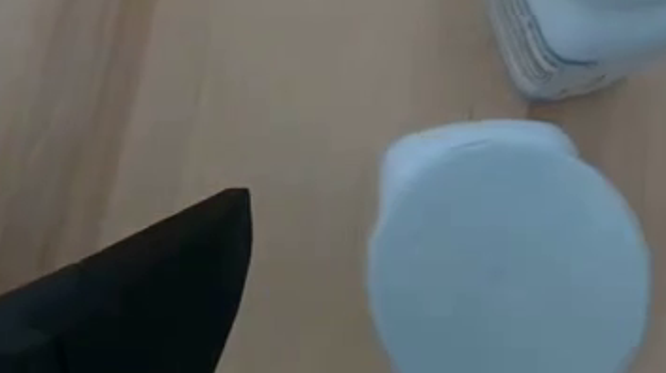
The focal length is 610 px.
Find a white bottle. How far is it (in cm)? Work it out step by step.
Location: (508, 275)
Endpoints: (366, 274), (649, 274)
Size in the image = 649 - 366 = 283 px
Real size ~ 3.8 cm
Depth = focal length * real size / size in the image = 610 * 3.8 / 283 = 8.2 cm
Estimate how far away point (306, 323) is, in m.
0.16
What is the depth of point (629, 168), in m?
0.17
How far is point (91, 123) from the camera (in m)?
0.17
